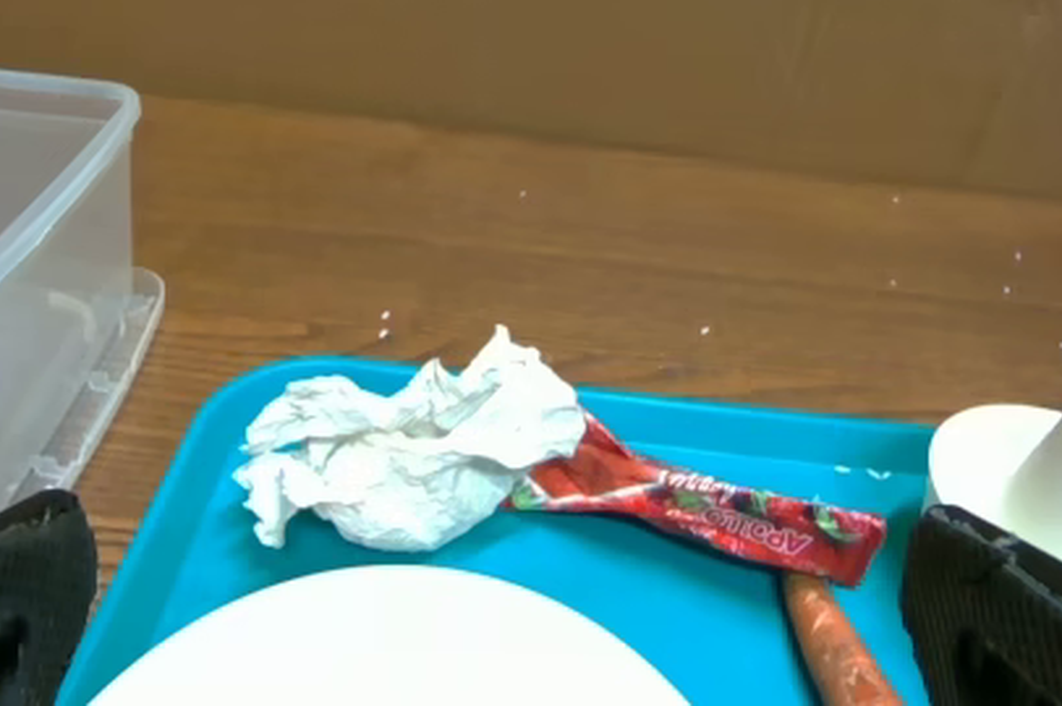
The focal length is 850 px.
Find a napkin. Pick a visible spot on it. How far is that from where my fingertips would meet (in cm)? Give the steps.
Where the fingertips would meet: at (494, 538), depth ~ 9.5 cm
Napkin: at (404, 461), depth ~ 27.5 cm
Ahead = object depth - fingertip depth = 27.5 - 9.5 = 18.0 cm
Right of the fingertips ~ -3.1 cm
Down from the fingertips ~ 3.9 cm
Straight-line distance = sqrt(ahead**2 + right**2 + down**2) = sqrt(18.0**2 + (-3.1)**2 + 3.9**2) = 18.7 cm
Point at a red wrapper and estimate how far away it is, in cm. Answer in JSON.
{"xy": [793, 534], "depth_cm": 28.4}
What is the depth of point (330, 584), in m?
0.249
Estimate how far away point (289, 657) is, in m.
0.235
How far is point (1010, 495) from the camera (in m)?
0.281
